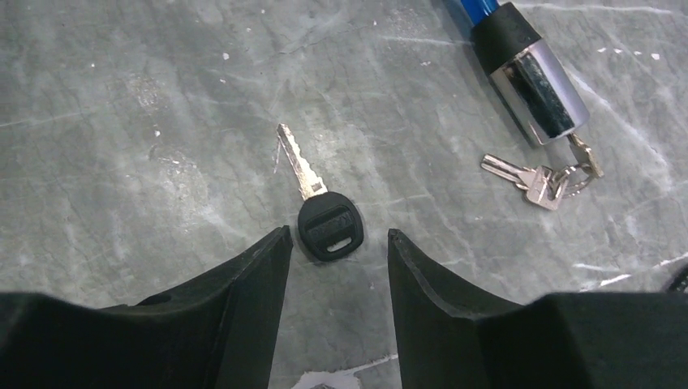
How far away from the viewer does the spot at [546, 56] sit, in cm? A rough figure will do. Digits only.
14
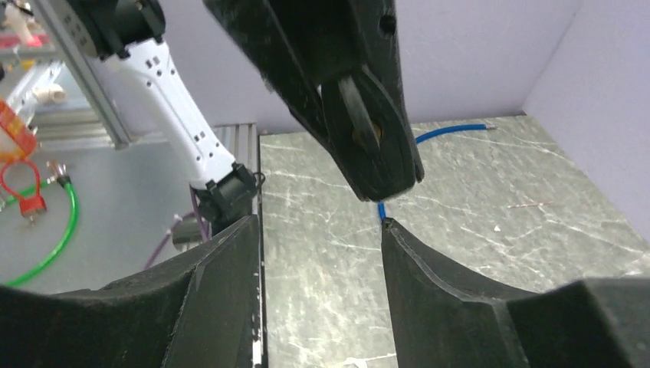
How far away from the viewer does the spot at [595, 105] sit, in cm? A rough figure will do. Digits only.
69
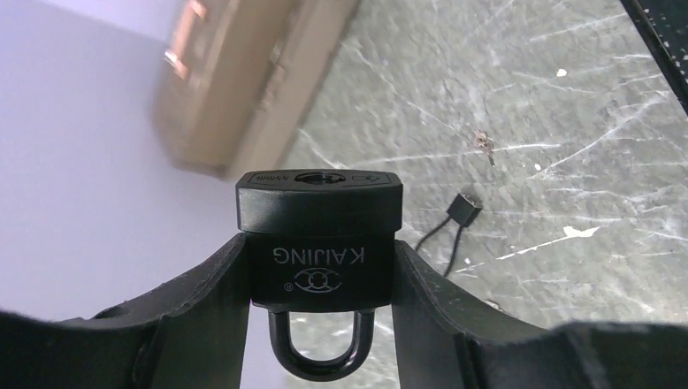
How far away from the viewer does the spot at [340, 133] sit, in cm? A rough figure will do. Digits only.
67
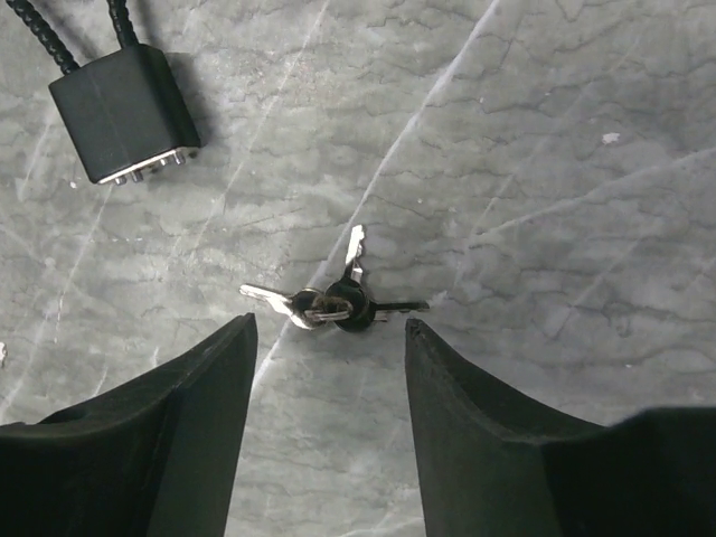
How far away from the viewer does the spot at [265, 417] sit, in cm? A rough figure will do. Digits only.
18
